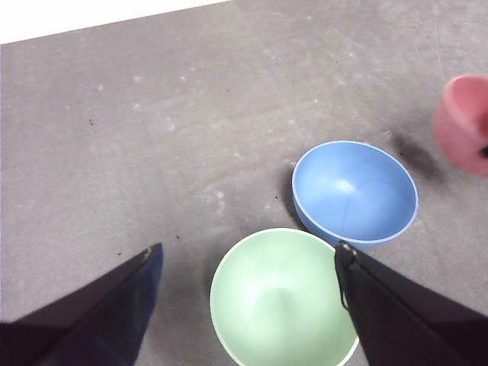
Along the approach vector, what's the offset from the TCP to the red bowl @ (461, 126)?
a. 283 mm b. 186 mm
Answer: a
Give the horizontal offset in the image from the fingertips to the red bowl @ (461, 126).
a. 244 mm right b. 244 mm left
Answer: a
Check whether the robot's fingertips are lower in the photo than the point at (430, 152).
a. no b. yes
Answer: b
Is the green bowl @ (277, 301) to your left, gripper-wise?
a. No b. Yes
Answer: a
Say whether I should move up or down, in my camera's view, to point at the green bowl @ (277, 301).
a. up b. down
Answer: b
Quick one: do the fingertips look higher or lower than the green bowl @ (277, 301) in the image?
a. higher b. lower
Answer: a
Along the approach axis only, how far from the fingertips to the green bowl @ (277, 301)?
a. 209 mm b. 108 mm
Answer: a
